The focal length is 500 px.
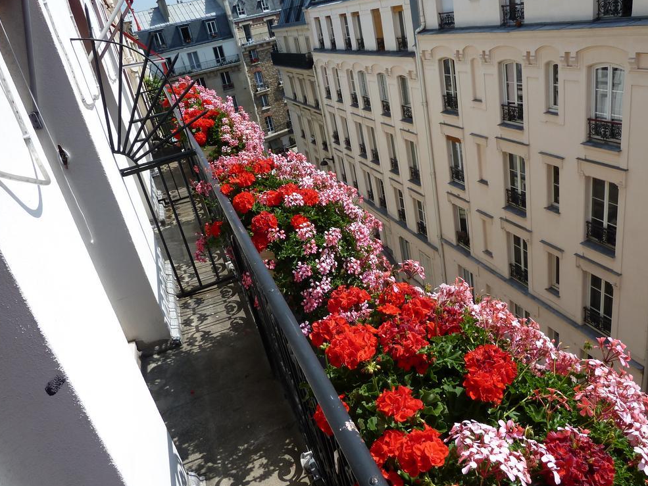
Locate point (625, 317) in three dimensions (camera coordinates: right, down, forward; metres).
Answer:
(6.56, 1.63, 10.77)

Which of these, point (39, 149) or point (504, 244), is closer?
point (39, 149)

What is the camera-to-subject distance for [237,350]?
4.17 m

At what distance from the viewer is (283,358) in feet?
9.13

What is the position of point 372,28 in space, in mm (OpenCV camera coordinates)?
(1758, -7853, 18218)

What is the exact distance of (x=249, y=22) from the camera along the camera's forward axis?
4191 cm

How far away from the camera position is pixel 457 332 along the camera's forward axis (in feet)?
9.07

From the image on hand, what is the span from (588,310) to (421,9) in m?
9.57

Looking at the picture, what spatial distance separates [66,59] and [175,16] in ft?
140

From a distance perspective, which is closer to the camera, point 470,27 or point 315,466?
point 315,466

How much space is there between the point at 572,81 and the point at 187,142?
25.4ft

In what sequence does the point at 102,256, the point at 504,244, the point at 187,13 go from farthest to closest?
the point at 187,13, the point at 504,244, the point at 102,256

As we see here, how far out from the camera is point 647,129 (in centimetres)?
886

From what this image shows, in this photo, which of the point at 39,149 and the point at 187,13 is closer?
the point at 39,149

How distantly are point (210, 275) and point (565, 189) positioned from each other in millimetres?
8938

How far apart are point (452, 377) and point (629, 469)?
2.69 feet

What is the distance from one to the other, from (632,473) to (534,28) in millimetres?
10499

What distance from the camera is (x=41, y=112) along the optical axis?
3.87m

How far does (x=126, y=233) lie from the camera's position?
14.4 ft

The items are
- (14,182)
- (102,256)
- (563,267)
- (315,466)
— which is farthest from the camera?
(563,267)

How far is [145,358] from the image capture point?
14.5 feet

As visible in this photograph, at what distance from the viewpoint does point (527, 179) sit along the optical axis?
12.5m

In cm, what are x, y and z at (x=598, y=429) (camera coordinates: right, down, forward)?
(123, 84, 223)
